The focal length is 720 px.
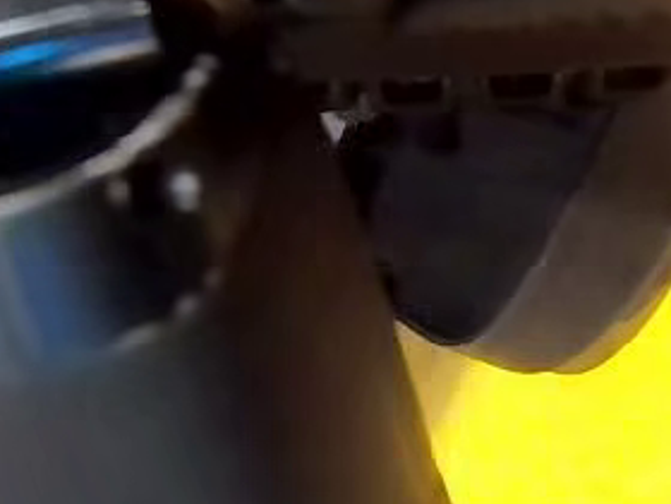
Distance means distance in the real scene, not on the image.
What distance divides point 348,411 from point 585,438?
0.152 meters

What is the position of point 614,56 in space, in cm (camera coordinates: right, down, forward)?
(2.6, -1.8, 6.6)

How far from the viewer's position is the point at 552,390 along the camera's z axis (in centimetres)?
20.6

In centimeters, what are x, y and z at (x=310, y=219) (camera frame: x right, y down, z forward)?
(-0.2, -0.3, 6.1)

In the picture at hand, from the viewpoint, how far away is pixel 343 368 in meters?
0.060

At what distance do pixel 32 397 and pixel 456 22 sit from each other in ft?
0.136

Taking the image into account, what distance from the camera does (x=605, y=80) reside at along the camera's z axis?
90 mm

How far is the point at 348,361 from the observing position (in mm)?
61

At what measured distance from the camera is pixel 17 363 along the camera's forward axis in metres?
0.047

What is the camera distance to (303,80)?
2.62 inches

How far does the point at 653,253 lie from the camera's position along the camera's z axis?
0.510 feet

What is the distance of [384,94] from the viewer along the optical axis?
8.7cm

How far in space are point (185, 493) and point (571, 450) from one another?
6.53 inches

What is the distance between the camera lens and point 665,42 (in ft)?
0.210

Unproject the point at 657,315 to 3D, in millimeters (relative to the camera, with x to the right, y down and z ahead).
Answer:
(83, 17, 178)
